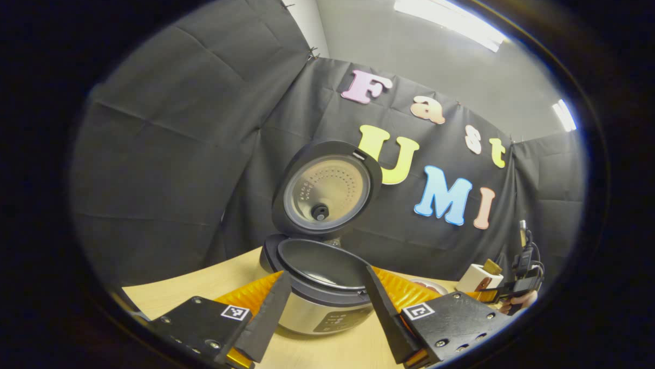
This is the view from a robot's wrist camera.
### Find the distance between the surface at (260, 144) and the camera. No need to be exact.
35 inches

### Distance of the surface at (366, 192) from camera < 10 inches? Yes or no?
no

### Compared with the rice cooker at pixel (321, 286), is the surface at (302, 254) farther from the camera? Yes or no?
yes

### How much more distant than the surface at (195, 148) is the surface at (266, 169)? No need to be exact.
14 inches

